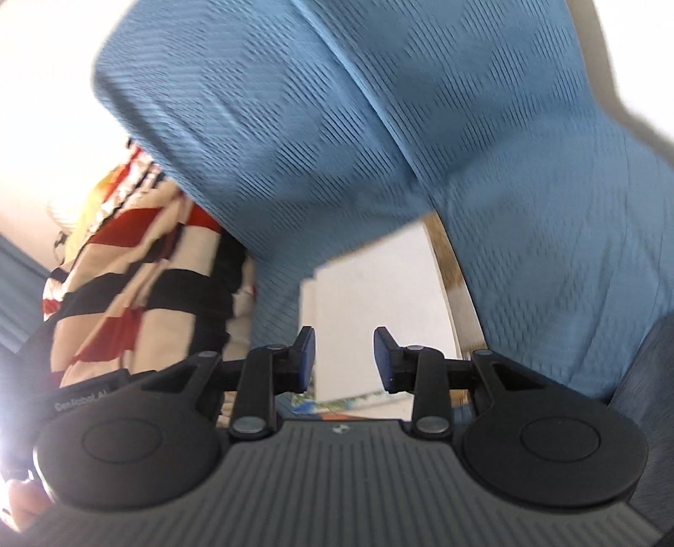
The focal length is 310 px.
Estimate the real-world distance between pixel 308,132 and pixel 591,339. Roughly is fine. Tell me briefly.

Looks like 0.46 metres.

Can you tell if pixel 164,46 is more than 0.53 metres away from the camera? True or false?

False

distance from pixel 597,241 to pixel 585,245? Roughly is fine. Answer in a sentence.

I'd say 0.02 metres.

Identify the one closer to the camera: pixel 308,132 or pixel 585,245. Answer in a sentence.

Pixel 585,245 is in front.

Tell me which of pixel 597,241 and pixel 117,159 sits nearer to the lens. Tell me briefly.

Looks like pixel 597,241.

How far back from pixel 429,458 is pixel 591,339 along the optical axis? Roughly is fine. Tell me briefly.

Just about 0.19 metres.

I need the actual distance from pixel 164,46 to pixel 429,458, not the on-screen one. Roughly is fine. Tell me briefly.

About 0.52 metres apart.

